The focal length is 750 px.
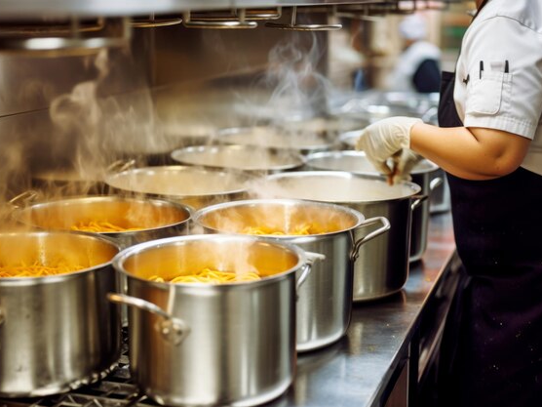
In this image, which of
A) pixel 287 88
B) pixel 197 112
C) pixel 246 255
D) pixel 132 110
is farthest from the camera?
pixel 287 88

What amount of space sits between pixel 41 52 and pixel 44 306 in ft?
1.73

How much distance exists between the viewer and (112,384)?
1.53 meters

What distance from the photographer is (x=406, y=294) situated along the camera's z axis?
2.22 m

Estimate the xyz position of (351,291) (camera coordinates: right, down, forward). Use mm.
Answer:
(194, 212, 1802)

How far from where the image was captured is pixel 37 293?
1.35 m

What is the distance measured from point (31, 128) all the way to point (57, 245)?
1.79 feet

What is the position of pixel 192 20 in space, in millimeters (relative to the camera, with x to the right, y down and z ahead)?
(-207, -482, 1974)

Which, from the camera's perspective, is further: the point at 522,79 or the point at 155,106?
the point at 155,106

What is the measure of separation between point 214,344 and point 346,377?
404 millimetres

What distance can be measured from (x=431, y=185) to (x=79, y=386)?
62.6 inches

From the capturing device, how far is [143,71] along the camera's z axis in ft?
8.86

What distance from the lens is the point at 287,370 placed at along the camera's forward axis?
148 cm

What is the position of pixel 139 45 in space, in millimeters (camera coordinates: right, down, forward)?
(-466, -561, 2655)

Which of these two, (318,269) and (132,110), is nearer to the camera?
(318,269)

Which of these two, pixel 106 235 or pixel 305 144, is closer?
pixel 106 235

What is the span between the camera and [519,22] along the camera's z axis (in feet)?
5.94

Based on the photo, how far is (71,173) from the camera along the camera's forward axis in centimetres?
233

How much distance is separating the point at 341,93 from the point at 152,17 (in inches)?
133

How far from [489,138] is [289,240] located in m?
0.55

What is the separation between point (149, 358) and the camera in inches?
54.7

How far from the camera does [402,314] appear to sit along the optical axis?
2043 mm

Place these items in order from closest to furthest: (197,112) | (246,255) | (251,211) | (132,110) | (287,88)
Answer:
(246,255), (251,211), (132,110), (197,112), (287,88)
